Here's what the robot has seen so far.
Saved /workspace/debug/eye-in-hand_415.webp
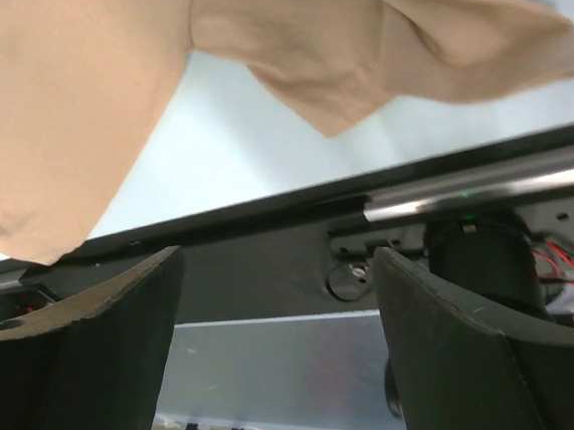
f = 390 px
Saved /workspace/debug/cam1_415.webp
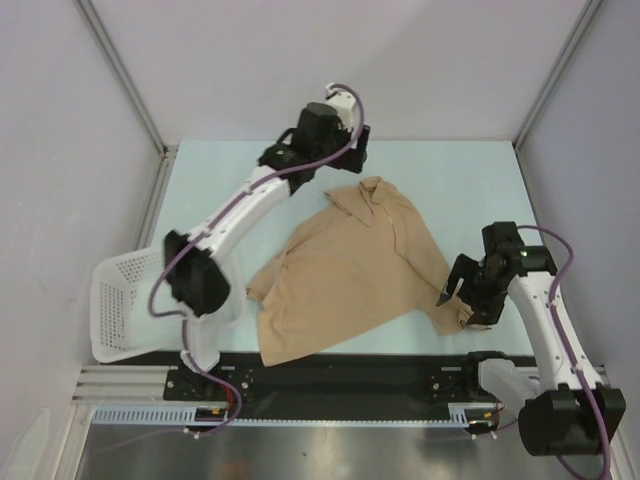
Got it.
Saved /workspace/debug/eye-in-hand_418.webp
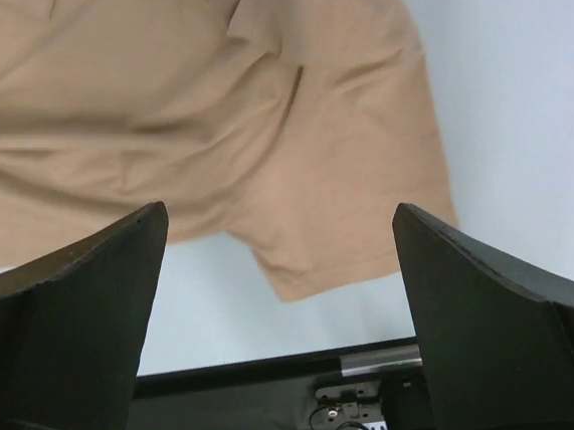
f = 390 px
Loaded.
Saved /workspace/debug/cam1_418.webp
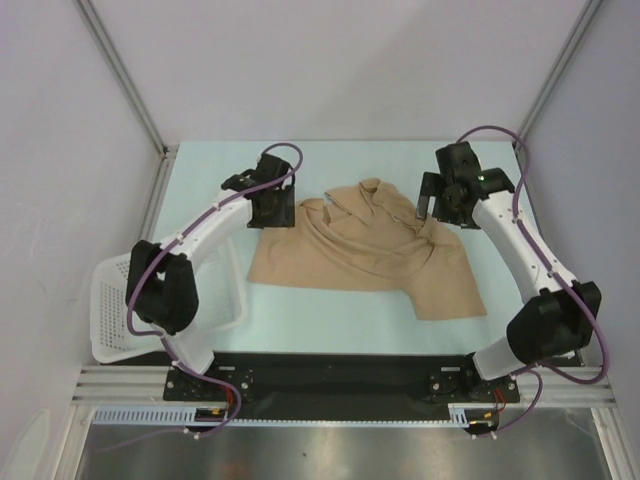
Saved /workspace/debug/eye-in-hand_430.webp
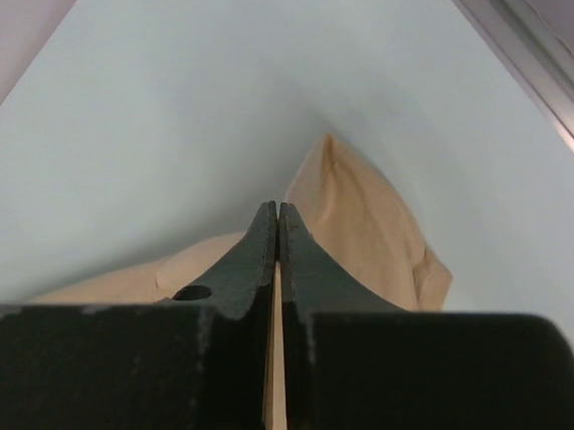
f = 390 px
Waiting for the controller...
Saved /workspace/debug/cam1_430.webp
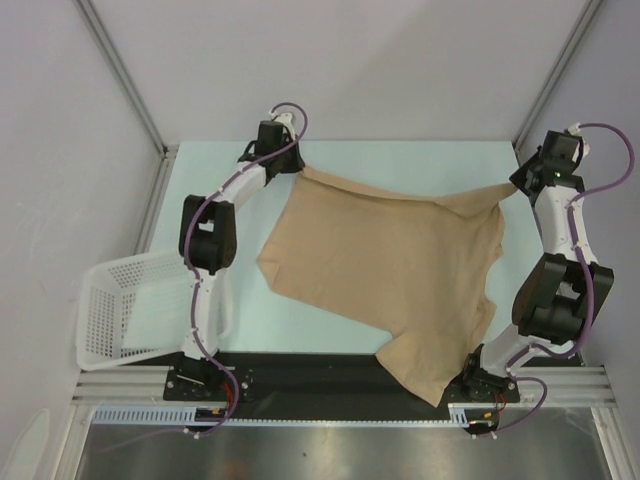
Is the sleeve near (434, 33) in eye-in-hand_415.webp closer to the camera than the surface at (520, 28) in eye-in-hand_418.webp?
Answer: Yep
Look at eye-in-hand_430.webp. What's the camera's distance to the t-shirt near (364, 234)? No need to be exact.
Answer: 31 cm
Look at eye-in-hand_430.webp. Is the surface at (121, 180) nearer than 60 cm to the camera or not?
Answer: Yep
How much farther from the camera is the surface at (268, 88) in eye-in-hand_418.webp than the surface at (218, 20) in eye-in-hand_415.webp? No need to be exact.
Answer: 9 cm
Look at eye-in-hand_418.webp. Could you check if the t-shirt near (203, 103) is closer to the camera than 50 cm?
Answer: Yep
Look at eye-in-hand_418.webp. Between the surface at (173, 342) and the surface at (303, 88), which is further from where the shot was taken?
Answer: The surface at (173, 342)
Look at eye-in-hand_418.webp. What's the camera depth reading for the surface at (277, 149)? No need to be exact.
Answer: 33 cm
